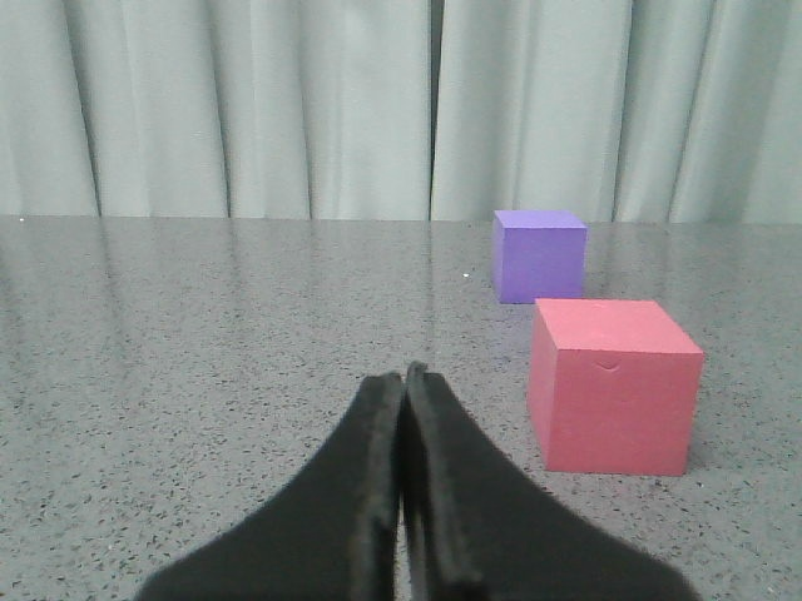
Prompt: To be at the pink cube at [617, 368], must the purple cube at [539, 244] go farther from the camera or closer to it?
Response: closer

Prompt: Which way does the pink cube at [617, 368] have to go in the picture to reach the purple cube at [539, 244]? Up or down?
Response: up

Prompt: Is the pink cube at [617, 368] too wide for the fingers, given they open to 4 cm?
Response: yep

